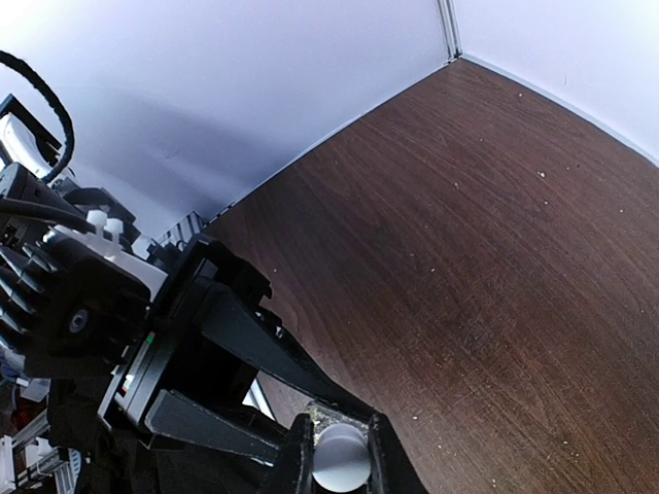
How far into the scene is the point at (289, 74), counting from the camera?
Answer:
~0.617 metres
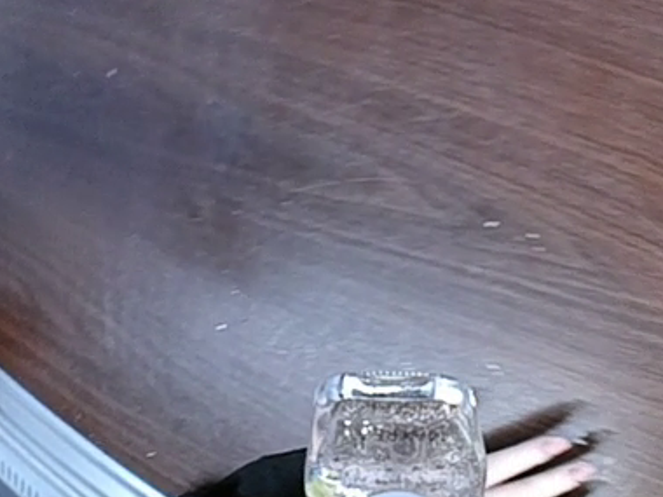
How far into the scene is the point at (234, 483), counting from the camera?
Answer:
~0.379 metres
